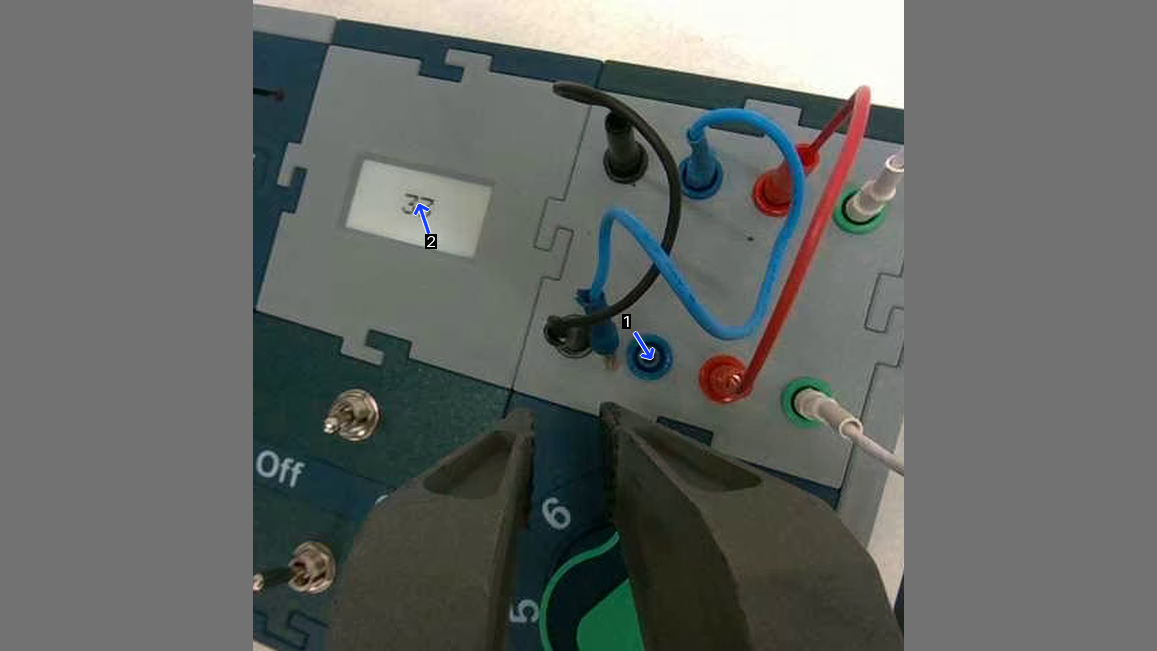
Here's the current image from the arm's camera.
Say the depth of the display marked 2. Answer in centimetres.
19.9
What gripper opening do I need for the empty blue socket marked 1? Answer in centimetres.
1.3
